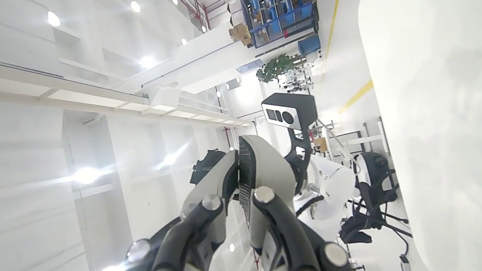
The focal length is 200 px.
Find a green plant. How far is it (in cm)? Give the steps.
Location: (279, 65)
Edge pixels: (258, 78), (291, 57)
Size in the image = √((291 − 258)² + (78 − 57)²) = 39 px
Physical size ≈ 110.2 cm
Distance = focal length × physical size ÷ size in the image = 200 × 110.2 ÷ 39 = 565.1 cm
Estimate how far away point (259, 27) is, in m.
4.79
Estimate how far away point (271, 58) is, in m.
5.58
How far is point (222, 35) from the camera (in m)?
5.35
